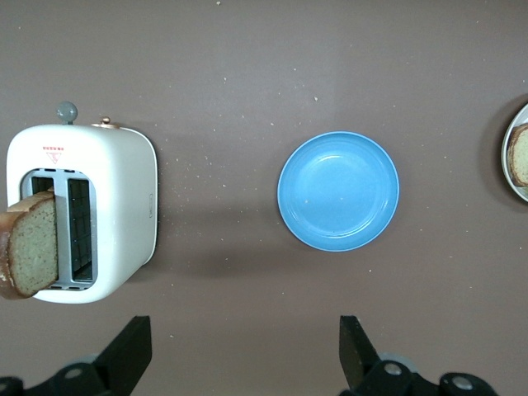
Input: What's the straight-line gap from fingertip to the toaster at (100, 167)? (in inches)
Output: 12 inches
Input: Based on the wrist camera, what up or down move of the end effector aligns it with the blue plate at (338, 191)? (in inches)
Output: 2 inches up
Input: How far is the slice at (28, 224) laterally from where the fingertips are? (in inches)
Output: 10 inches left
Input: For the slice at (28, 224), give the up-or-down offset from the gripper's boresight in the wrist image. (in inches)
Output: 1 inch up
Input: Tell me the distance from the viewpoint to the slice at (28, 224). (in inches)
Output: 13 inches
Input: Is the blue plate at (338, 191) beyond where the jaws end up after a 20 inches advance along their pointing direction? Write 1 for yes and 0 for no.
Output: 0
